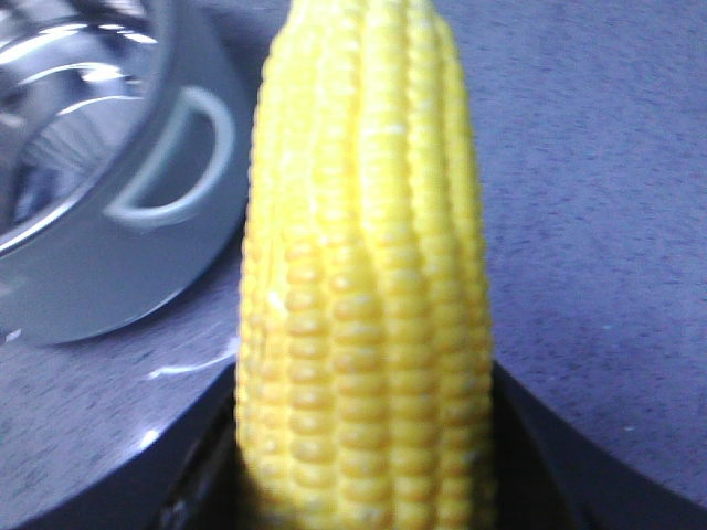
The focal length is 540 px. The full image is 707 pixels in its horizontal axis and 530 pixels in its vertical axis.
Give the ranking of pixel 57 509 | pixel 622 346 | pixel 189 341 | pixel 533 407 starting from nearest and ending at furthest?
pixel 57 509, pixel 533 407, pixel 622 346, pixel 189 341

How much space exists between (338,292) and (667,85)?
38.2cm

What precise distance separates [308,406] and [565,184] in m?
0.32

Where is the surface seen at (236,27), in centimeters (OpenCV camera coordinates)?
(-8.8, -17.6, 42.8)

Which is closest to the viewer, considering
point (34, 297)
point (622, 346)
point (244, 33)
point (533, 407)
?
point (533, 407)

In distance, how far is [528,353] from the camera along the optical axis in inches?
12.61

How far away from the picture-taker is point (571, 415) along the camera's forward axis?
0.31 m

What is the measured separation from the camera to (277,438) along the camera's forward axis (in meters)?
0.08

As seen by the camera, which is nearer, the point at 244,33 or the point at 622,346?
the point at 622,346

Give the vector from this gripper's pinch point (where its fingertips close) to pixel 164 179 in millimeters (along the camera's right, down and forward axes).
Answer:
(-89, -66, 136)

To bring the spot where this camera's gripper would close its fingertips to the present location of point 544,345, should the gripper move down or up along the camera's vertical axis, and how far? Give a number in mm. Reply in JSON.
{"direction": "down", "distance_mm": 23}

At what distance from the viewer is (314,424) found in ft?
0.24

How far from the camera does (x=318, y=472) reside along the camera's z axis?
74 mm

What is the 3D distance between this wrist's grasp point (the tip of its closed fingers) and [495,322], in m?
0.23

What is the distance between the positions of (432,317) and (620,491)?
31mm

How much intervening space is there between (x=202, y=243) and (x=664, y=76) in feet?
1.06

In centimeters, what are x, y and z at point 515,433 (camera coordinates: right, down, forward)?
(2.5, 2.7, 8.1)

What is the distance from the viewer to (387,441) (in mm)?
74

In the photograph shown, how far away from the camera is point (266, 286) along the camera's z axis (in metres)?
0.08

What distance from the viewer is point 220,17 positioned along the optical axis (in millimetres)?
433

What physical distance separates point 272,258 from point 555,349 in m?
0.28

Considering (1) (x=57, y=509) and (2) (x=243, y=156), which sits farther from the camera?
(2) (x=243, y=156)

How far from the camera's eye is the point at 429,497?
0.248ft

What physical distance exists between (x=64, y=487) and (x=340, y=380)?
32.5cm

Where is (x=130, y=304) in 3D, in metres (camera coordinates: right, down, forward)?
(-0.122, 0.029, 0.304)

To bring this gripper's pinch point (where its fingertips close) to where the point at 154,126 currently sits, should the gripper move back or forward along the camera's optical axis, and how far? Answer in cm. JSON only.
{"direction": "forward", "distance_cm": 12.6}
